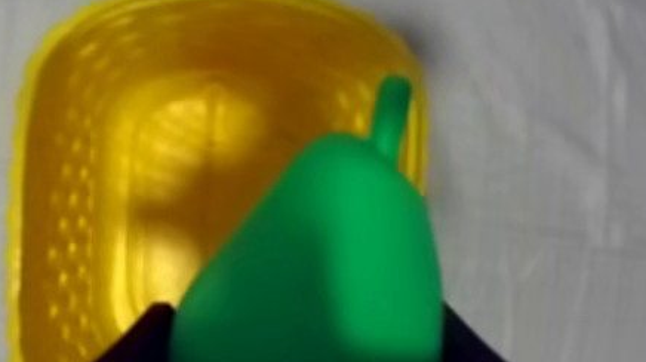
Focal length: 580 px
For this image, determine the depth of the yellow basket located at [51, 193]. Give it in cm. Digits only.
25.0
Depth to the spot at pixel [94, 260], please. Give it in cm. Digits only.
31.1
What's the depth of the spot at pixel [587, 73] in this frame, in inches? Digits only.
15.8
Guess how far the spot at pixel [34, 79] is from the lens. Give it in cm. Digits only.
21.4
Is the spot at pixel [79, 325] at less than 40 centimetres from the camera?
yes
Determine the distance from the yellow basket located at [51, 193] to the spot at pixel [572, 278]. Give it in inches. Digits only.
13.7
